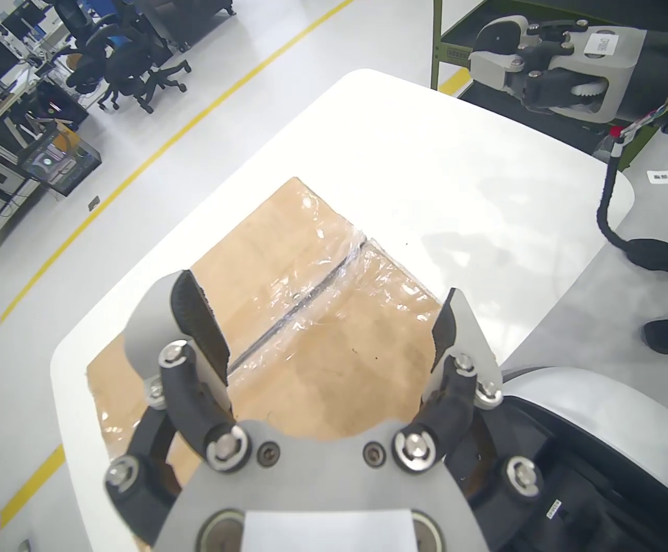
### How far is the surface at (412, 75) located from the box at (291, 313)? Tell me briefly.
Just about 184.9 cm.

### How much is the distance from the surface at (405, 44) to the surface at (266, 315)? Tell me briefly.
The distance is about 219.3 cm.

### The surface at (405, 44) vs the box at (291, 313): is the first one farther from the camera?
yes

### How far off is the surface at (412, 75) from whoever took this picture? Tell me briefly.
Close to 144.9 cm.

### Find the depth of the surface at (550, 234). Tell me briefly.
Approximately 32.3 cm.

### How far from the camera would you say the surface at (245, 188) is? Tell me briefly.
The camera is 51.7 cm from the surface at (245, 188).

